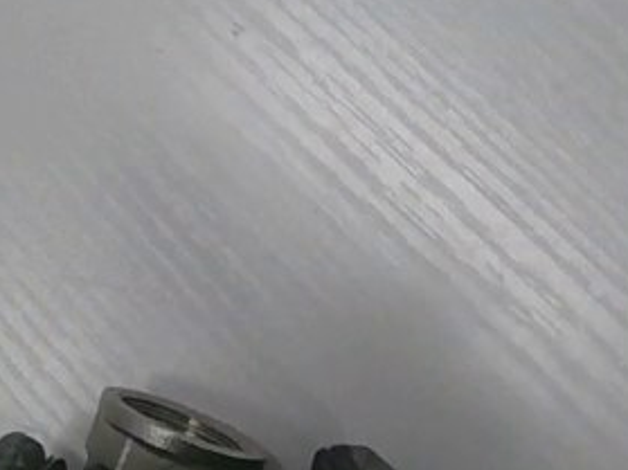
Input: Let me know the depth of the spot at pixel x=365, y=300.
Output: I'd say 15.3 cm.
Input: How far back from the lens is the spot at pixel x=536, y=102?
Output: Close to 15.4 cm.
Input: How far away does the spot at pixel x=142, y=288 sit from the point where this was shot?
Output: Roughly 15.5 cm.
